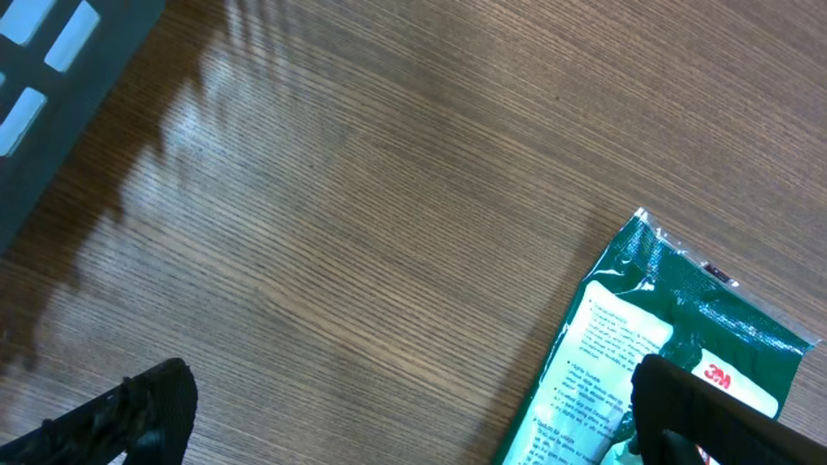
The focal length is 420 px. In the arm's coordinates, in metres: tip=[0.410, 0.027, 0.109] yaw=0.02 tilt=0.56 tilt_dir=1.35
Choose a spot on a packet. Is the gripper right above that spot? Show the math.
Packet: pixel (659, 304)
Going straight down, the gripper lands at: (377, 319)
Offset right in the image ≈ 0.150 m
Offset up in the image ≈ 0.008 m
Image right, in the arm's axes = (cos(yaw), sin(yaw)) = (cos(0.02), sin(0.02)) = (1.000, 0.020)
Image up, in the arm's axes = (-sin(yaw), cos(yaw)) = (-0.020, 1.000)
Move = offset right × image right + offset up × image up = 0.150 × (1.000, 0.020) + 0.008 × (-0.020, 1.000) = (0.150, 0.011) m
New position = tip + move = (0.410, 0.027) + (0.150, 0.011) = (0.560, 0.038) m
Distance to move = √(0.150² + 0.011²) = 0.150 m
Lined up (within 0.02 m)? 0.150 ≥ 0.02, so no
